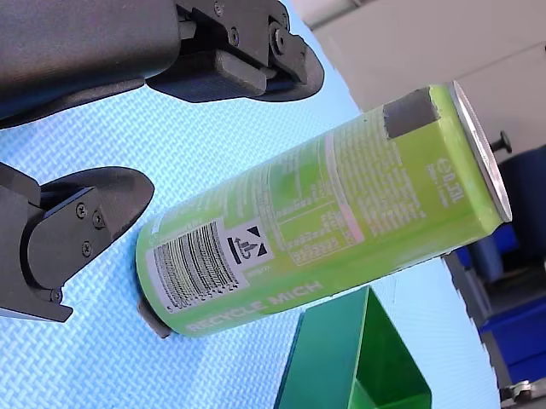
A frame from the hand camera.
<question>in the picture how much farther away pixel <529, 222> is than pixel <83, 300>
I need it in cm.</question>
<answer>186.8</answer>
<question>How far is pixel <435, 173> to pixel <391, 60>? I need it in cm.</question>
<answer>234.9</answer>
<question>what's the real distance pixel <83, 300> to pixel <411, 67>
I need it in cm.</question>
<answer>236.1</answer>
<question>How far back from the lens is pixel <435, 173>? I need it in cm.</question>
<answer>16.6</answer>
